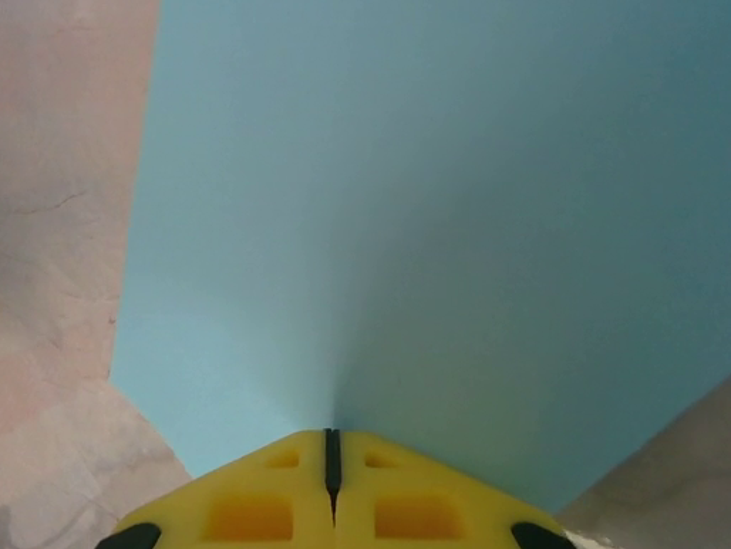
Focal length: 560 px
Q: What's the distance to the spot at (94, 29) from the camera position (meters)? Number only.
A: 0.099
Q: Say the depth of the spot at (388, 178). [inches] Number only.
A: 3.0
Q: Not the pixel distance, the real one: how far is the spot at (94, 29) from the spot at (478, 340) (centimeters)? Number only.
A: 8.9
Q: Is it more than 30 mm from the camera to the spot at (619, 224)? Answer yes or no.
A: yes
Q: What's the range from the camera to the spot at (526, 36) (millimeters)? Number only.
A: 61
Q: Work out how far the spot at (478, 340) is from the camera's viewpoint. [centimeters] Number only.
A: 7.9
